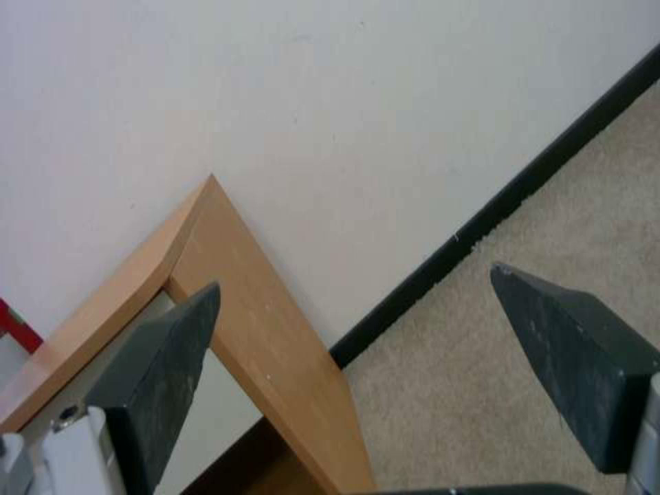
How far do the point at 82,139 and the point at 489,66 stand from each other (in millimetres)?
798

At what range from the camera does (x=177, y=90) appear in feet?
1.944

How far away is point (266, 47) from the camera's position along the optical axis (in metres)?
0.608

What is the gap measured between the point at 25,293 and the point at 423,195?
811 millimetres

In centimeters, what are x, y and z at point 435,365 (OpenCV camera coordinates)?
(21.0, 17.5, 66.9)

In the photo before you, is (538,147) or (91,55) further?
(538,147)

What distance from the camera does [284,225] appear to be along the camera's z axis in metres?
0.704

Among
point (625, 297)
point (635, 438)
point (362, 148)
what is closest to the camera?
point (635, 438)

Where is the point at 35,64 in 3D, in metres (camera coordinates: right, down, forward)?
(-0.477, -0.223, 0.538)

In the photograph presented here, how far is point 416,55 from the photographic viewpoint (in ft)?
2.209

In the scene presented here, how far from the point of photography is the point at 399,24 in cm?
65.0

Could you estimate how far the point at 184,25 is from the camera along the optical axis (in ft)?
1.871

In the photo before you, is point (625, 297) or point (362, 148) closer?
point (625, 297)

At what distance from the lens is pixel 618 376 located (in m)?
0.071

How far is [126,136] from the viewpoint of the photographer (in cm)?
59.3

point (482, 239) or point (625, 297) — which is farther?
point (482, 239)

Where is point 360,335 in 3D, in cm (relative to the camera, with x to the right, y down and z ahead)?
(7.4, 16.1, 82.7)

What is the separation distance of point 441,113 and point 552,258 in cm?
31.5

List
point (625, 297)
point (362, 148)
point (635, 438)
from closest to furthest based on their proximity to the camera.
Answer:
1. point (635, 438)
2. point (625, 297)
3. point (362, 148)

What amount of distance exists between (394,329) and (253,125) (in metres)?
0.477

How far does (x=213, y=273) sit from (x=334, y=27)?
16.84 inches

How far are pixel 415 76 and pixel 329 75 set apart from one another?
0.180m

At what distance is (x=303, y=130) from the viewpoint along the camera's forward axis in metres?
0.662
